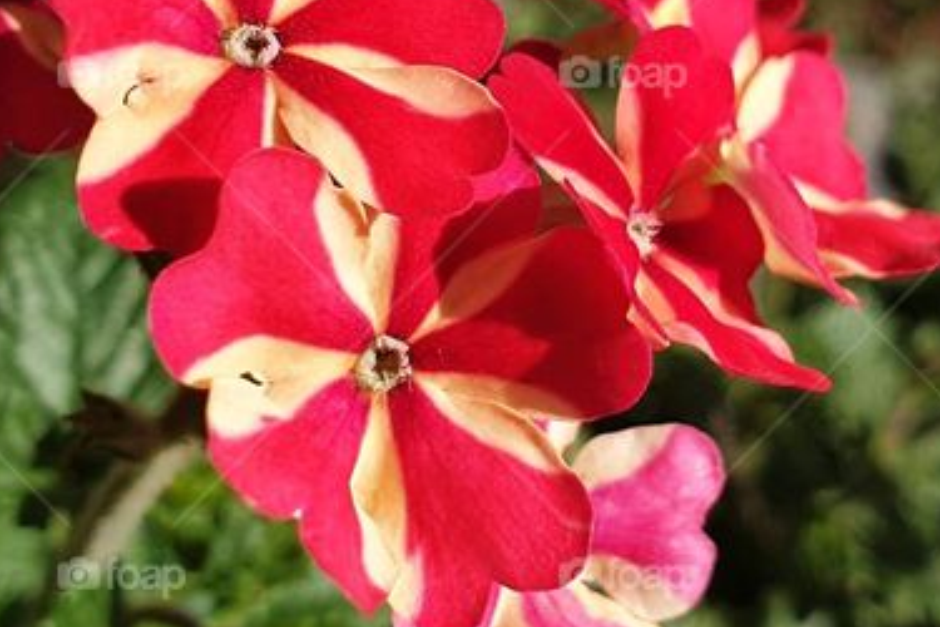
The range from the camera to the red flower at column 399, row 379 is 12 cm.
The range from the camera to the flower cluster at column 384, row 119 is 12 cm.
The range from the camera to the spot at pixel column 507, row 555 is 12 cm.
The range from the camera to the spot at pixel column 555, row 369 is 12 cm.
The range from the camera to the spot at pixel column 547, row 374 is 12 cm.
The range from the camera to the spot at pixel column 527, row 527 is 12 cm.
